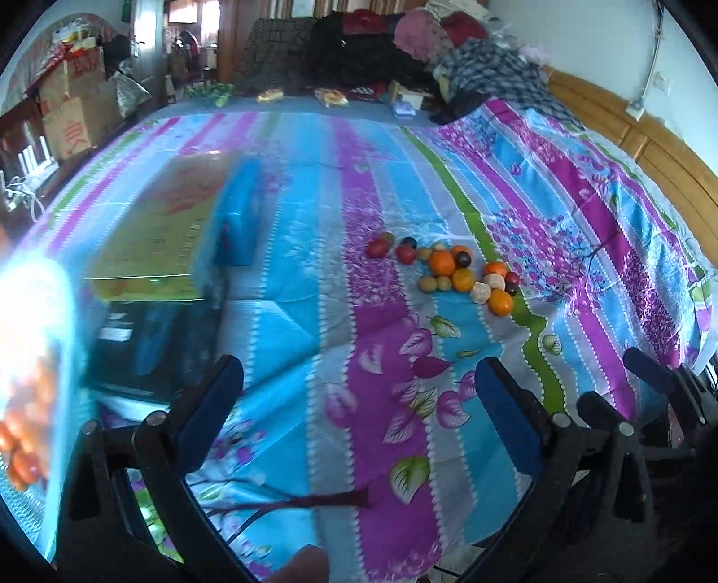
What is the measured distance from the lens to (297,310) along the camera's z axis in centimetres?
31.2

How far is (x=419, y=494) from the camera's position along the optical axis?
198 millimetres

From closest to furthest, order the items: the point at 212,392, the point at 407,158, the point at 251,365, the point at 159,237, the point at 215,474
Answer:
the point at 212,392 → the point at 215,474 → the point at 159,237 → the point at 251,365 → the point at 407,158

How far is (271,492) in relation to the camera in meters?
0.178

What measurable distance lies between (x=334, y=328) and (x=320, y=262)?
0.338 ft

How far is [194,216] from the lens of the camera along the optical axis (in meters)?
0.220

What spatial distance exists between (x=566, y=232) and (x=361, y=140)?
2.012 feet

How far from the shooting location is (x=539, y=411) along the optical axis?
0.062 meters

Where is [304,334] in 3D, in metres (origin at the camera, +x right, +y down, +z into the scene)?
(-0.054, 0.053, 0.294)

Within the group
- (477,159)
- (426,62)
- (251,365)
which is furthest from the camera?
(426,62)

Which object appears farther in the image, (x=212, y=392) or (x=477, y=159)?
(x=477, y=159)

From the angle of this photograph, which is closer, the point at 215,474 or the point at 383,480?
the point at 215,474

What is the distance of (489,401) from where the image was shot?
0.280 feet

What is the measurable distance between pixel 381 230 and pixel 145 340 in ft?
1.206

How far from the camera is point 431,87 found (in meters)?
1.150

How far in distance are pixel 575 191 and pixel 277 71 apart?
69.36 inches

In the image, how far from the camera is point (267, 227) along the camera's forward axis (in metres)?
0.399

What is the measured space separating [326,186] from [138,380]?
45.4 centimetres

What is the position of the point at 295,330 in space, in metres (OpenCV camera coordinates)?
(-0.065, 0.049, 0.294)

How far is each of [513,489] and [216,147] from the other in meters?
0.850

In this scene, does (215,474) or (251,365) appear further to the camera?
(251,365)

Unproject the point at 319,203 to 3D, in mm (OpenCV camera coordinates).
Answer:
(-61, -142, 459)

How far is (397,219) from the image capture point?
47.1cm
